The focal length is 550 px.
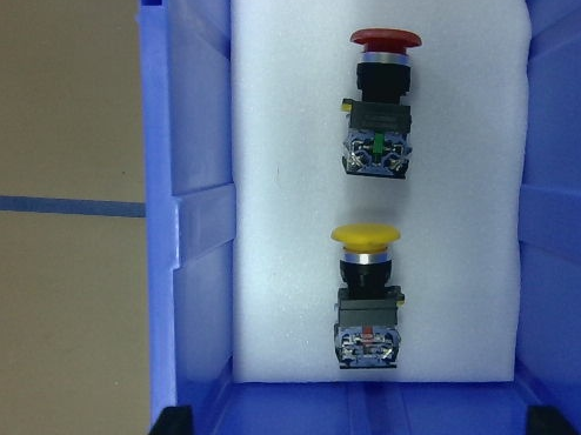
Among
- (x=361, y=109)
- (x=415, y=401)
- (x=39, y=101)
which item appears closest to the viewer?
(x=361, y=109)

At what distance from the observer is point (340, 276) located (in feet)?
1.08

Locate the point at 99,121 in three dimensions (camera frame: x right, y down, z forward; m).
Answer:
(-0.124, -0.062, 0.363)

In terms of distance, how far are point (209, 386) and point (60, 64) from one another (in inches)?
8.99

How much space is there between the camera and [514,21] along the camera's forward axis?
0.991 ft

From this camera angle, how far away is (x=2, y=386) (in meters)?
0.39

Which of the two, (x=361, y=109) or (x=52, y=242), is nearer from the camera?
(x=361, y=109)

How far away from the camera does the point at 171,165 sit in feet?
0.74

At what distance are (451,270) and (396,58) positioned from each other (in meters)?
0.13

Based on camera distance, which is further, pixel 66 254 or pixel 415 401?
pixel 66 254

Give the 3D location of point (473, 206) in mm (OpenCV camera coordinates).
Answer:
(108, -7, 316)

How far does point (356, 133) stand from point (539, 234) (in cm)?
11.1

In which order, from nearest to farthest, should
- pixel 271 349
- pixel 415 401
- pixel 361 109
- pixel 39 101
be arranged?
pixel 361 109
pixel 415 401
pixel 271 349
pixel 39 101

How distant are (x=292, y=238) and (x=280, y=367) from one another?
0.08 metres

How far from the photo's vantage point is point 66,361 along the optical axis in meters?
0.38

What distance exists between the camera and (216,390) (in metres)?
0.30

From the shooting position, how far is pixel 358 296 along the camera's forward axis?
0.30m

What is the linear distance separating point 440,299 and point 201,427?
0.505 feet

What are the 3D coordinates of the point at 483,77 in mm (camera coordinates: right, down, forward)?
(111, -81, 307)

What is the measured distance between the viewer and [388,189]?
1.051 ft

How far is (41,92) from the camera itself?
1.197ft

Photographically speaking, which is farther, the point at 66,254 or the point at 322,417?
the point at 66,254

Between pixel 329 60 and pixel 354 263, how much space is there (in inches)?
4.65
